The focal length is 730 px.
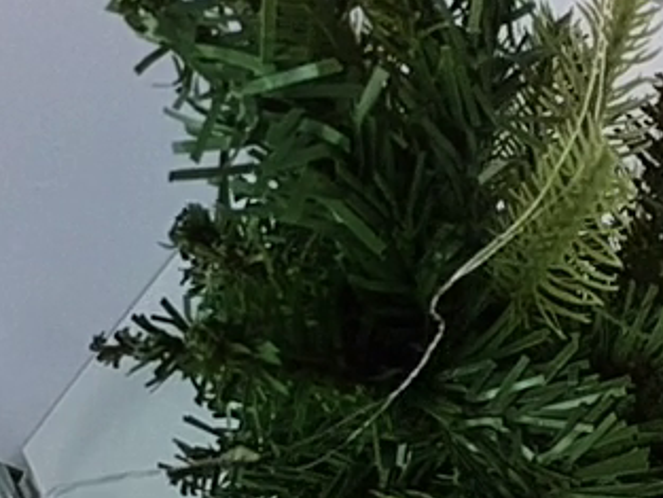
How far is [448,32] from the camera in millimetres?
112

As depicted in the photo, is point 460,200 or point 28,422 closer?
point 460,200

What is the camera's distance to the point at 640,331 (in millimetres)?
124

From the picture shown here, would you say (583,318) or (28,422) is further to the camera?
(28,422)

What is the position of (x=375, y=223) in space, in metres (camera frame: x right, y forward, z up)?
(0.007, 0.117, 0.004)

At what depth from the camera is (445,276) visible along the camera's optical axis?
0.410ft

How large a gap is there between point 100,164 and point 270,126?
1.858 ft

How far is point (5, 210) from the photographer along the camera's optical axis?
1.950 ft

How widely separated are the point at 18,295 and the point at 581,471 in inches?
24.37

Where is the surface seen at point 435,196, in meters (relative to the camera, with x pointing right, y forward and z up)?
(0.017, 0.120, 0.009)

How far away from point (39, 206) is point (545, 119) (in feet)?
1.880

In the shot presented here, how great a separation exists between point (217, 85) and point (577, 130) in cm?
5.9

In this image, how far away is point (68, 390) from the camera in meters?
0.710

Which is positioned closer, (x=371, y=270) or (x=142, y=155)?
(x=371, y=270)

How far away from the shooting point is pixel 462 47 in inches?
4.42

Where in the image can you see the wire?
(439, 312)

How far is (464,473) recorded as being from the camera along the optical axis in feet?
0.462

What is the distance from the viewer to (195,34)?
0.099 m
